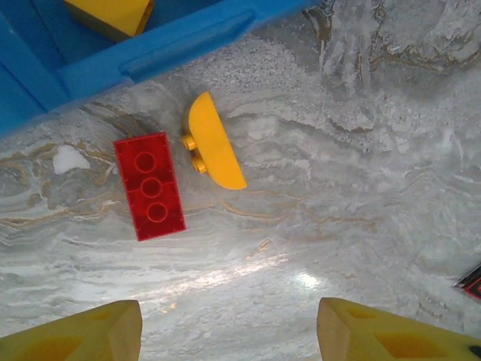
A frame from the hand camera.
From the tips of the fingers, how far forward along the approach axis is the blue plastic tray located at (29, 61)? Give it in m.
about 0.064 meters
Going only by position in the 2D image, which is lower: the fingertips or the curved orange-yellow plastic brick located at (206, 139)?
the fingertips
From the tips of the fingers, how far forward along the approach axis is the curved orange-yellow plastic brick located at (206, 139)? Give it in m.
about 0.120 meters
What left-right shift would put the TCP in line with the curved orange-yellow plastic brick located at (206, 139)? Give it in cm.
left by 1.3 centimeters
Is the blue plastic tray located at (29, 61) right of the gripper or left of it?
left
